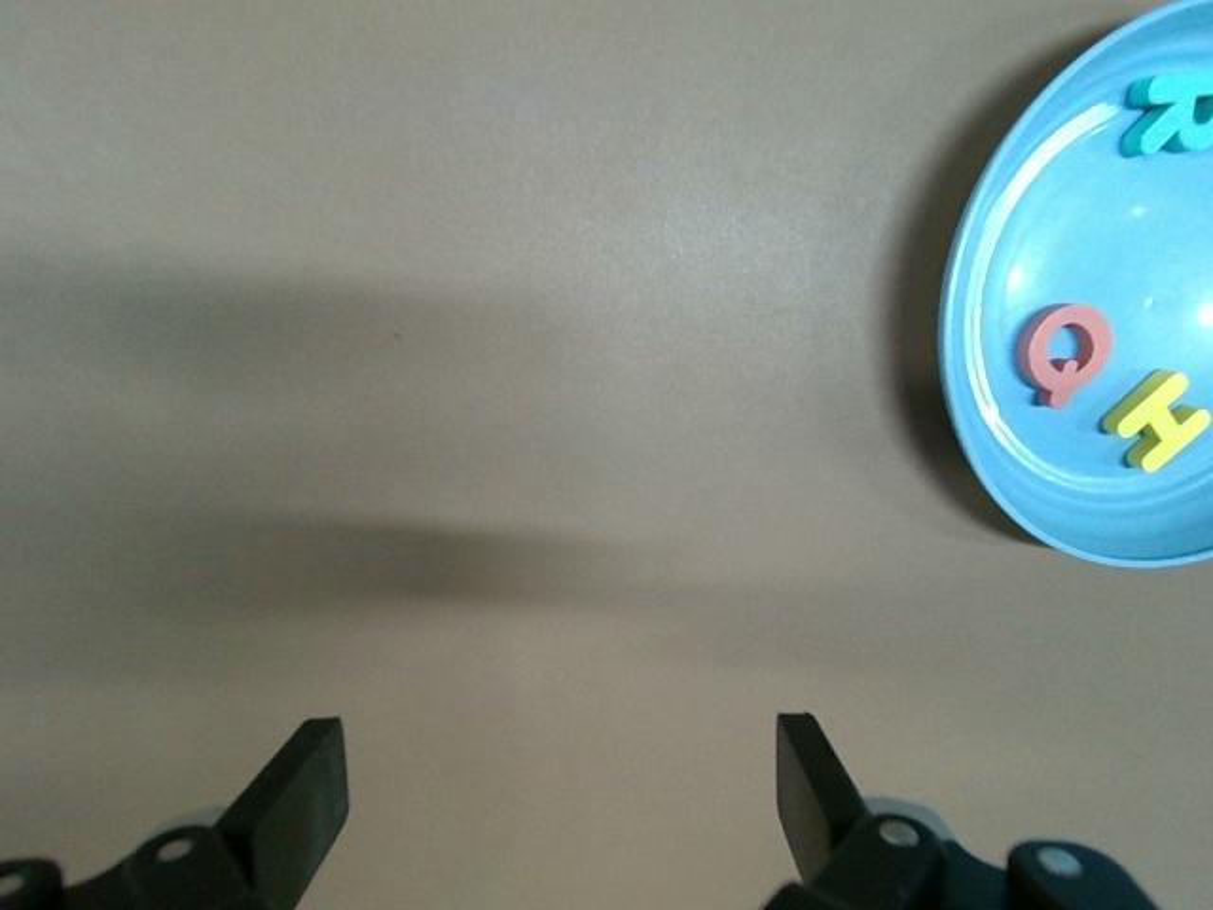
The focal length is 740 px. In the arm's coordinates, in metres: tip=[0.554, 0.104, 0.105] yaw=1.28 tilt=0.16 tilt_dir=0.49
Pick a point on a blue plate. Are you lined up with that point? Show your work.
Blue plate: at (1075, 218)
Where the gripper would land: (543, 553)
Error right in the image ≈ 0.195 m
Error up in the image ≈ 0.117 m
Image right, in the arm's axes = (cos(yaw), sin(yaw)) = (cos(1.28), sin(1.28)) = (0.287, 0.958)
Image up, in the arm's axes = (-sin(yaw), cos(yaw)) = (-0.958, 0.287)
Move = error right × image right + error up × image up = 0.195 × (0.287, 0.958) + 0.117 × (-0.958, 0.287) = (-0.056, 0.220) m
Goal = tip + move = (0.554, 0.104) + (-0.056, 0.220) = (0.498, 0.324) m
Distance to move = √((-0.056)² + 0.220²) = 0.227 m
Lined up (within 0.02 m)? 0.227 ≥ 0.02, so no
